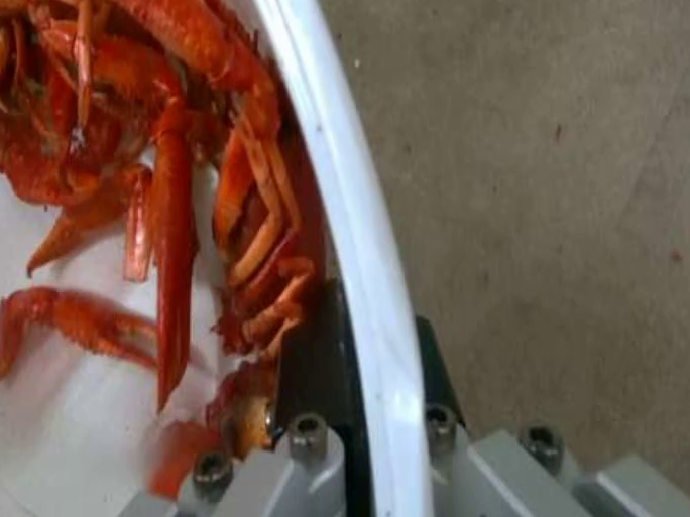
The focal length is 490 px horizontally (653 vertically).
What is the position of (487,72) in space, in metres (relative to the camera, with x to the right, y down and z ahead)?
(0.195, -0.192, 0.692)

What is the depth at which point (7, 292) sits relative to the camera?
171 mm

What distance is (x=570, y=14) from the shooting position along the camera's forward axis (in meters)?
0.658

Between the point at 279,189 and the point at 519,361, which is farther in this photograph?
the point at 519,361

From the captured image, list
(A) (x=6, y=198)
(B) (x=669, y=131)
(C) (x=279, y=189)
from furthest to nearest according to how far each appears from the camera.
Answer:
(B) (x=669, y=131) → (A) (x=6, y=198) → (C) (x=279, y=189)

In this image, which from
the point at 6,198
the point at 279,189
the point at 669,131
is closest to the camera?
the point at 279,189

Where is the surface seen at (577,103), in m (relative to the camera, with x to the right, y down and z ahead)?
(0.303, -0.152, 0.666)

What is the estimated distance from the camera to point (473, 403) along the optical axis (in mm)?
752

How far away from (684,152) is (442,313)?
33.6cm

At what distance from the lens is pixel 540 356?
0.716 metres

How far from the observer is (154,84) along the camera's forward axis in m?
0.137

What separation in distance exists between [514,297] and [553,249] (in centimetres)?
7.1

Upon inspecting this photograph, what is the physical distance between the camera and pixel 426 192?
73.4cm

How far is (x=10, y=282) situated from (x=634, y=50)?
705 millimetres

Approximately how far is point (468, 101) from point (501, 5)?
0.331 ft

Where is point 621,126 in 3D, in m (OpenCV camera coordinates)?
(0.354, -0.127, 0.656)

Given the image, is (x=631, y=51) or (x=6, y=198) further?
(x=631, y=51)

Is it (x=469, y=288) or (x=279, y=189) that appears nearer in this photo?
(x=279, y=189)

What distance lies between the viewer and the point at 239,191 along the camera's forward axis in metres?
0.132

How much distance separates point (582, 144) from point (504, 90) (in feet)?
0.371

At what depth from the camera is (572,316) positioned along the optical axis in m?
0.698

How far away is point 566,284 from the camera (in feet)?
2.280

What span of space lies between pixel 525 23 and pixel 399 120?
7.40 inches
